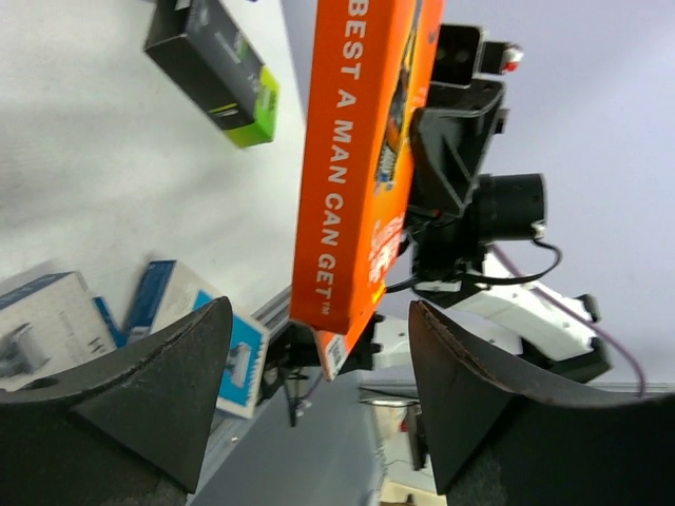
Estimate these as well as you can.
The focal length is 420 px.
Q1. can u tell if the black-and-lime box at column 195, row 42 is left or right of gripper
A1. Hmm, left.

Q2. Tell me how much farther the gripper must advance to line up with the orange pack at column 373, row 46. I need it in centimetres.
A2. 5 cm.

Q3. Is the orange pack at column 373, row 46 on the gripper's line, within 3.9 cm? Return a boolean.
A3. false

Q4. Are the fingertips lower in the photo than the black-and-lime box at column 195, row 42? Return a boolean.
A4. True.

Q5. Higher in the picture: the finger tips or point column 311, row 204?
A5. Point column 311, row 204 is higher in the picture.

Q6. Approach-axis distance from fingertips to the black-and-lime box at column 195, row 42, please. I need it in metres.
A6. 0.36 m from the fingertips.

